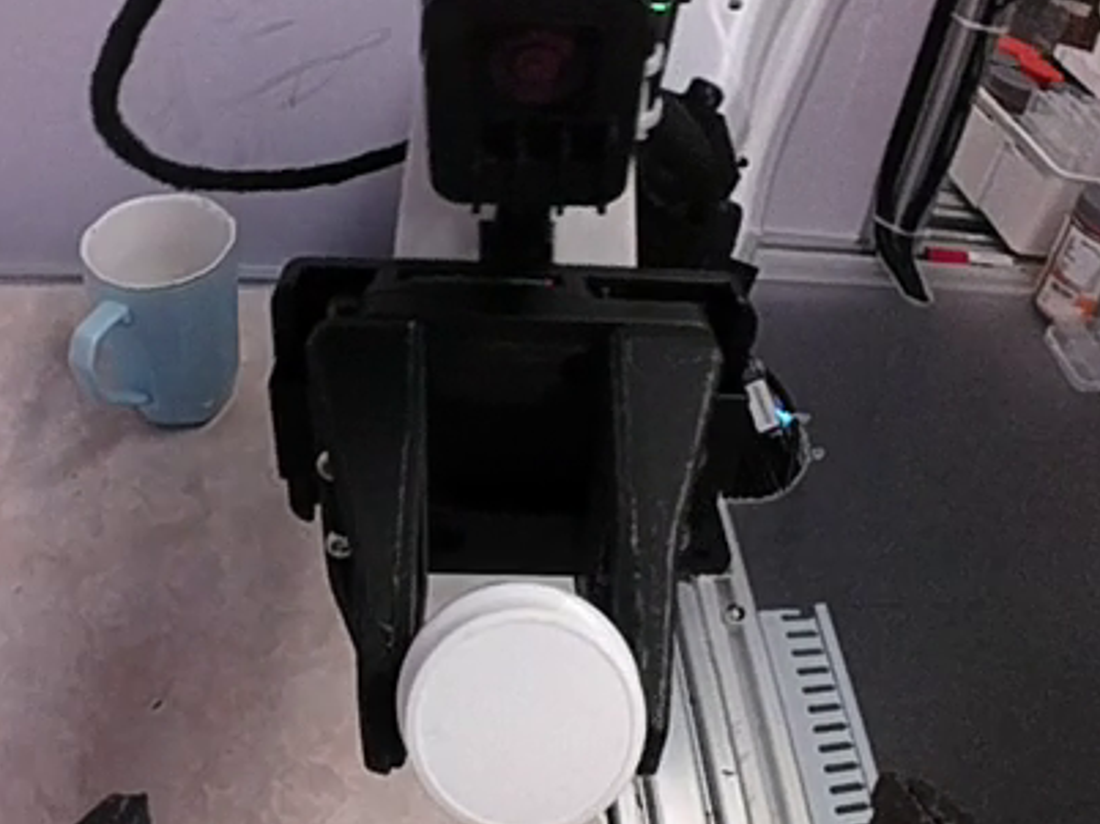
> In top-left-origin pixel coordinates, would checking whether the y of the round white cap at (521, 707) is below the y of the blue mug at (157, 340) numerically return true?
no
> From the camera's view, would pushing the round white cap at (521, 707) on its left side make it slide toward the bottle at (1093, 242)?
yes
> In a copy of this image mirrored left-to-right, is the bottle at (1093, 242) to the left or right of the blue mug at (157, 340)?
left
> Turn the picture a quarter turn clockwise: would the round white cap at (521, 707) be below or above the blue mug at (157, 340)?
below
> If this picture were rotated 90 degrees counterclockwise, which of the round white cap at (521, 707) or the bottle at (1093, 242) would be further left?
the bottle
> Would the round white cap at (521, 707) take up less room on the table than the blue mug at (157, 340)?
yes
